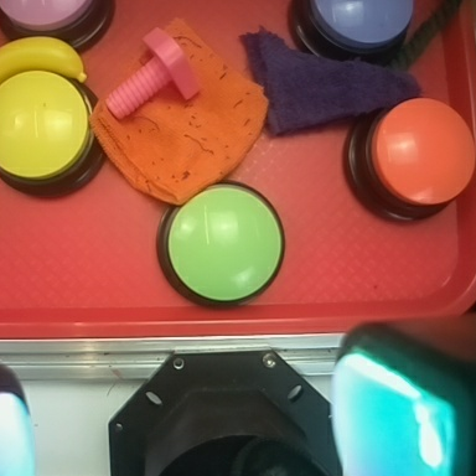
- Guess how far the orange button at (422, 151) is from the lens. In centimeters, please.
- 25.7 cm or so.
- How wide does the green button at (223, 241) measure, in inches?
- 3.2 in, roughly.
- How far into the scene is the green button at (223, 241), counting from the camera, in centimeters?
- Approximately 25.4 cm.
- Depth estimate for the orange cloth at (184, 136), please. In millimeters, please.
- The camera is 268 mm from the orange cloth at (184, 136).
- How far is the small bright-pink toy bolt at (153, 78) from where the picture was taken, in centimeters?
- I'd say 25.8 cm.
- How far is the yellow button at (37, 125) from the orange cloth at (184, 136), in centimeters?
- Estimated: 9.3 cm.
